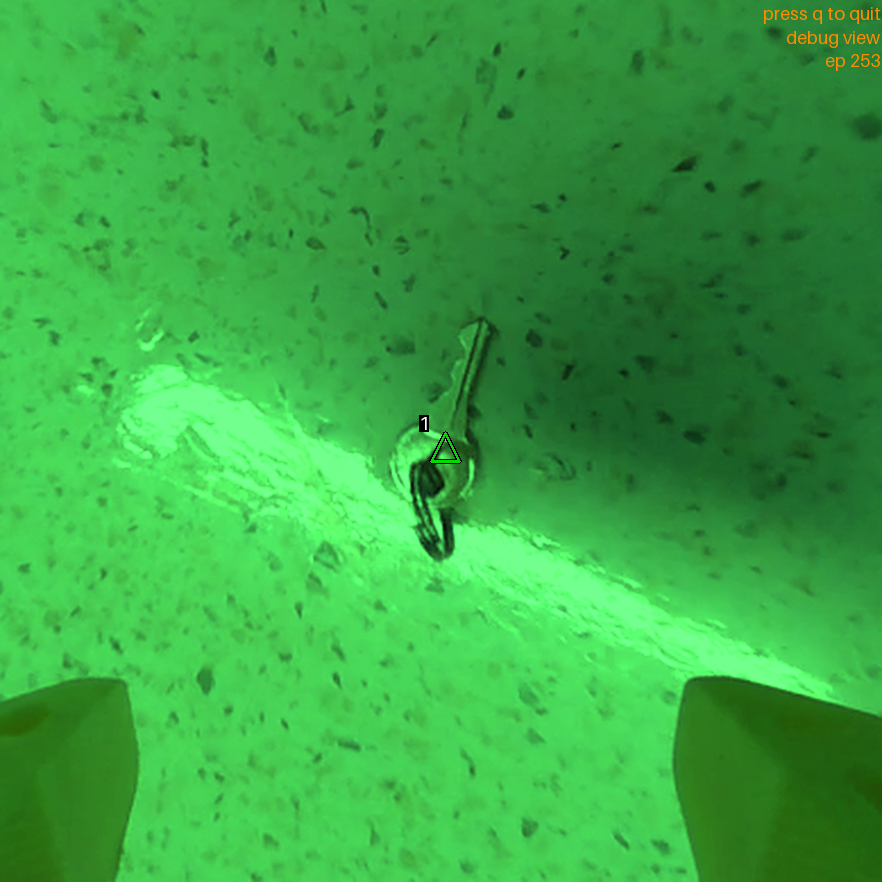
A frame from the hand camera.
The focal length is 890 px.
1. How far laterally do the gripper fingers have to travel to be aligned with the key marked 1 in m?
right by 0.007
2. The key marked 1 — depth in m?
0.139
